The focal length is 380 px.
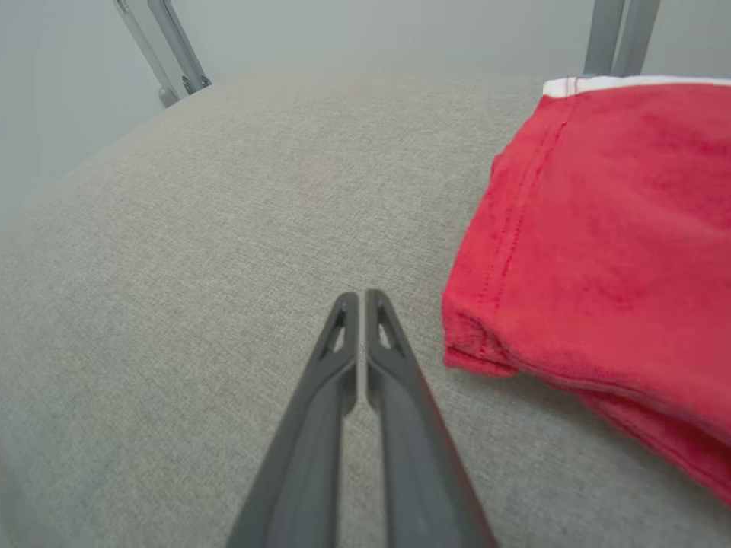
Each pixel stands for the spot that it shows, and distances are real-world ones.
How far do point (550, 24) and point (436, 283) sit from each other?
1.894 feet

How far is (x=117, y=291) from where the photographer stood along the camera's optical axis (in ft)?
0.807

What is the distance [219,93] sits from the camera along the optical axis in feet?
1.589

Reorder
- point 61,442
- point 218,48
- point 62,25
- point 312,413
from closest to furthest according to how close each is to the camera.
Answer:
1. point 312,413
2. point 61,442
3. point 62,25
4. point 218,48

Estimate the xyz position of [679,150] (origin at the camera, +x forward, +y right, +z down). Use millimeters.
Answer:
(142, 118, -46)

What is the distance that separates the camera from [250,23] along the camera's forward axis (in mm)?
857

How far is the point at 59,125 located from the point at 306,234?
100.1cm

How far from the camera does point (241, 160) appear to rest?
12.53 inches

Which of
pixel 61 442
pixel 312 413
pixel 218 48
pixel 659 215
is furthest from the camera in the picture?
pixel 218 48

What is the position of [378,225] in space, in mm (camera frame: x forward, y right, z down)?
(220, 7, -28)

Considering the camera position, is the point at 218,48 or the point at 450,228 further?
the point at 218,48

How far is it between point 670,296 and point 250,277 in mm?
190

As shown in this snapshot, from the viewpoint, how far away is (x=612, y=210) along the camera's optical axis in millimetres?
133

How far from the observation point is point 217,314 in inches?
8.19

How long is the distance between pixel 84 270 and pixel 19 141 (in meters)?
0.841

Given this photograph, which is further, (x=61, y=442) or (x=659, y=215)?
(x=61, y=442)

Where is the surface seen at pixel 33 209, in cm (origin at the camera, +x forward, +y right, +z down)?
(38.7, -36.5, -7.1)

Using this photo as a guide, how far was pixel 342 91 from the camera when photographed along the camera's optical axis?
14.95 inches

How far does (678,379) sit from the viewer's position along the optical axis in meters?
0.096

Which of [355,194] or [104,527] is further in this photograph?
[355,194]

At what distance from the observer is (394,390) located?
73mm

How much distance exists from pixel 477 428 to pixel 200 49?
122.4 centimetres

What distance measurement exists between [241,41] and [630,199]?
1035mm
